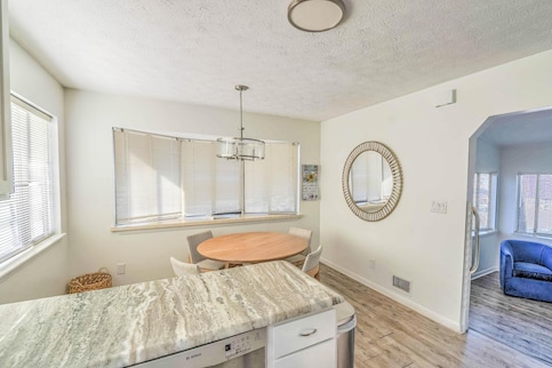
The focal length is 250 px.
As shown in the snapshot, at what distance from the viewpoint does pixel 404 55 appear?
1.88 m

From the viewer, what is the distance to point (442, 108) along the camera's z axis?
2351mm

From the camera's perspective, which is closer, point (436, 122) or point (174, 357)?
point (174, 357)

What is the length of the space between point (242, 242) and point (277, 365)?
191cm

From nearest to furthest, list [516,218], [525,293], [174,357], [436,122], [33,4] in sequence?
[174,357] < [33,4] < [436,122] < [525,293] < [516,218]

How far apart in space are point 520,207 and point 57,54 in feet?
20.9

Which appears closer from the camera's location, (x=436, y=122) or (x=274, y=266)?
(x=274, y=266)

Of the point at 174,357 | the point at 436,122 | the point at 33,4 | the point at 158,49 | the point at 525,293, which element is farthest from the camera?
the point at 525,293

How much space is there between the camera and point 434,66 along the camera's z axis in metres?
2.03

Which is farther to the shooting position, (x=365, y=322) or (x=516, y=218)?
(x=516, y=218)

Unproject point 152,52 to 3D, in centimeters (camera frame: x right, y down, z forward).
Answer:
(-91, -100, 205)

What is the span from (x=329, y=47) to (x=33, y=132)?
2619 mm

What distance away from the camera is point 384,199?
3.02 metres

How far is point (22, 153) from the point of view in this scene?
7.29 ft

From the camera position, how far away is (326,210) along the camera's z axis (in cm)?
418

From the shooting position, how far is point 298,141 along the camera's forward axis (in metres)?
4.16

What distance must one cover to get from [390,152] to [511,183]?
9.86 feet

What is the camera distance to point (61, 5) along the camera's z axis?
5.19 feet

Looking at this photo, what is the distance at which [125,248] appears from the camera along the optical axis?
3275 millimetres

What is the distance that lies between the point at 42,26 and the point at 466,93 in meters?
3.28

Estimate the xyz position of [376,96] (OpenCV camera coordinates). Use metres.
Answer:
(1.22, -1.03, 2.86)

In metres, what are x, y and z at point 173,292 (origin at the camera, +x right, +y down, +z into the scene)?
(-0.51, 0.56, 1.33)

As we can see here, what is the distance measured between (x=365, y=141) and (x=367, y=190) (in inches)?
26.7
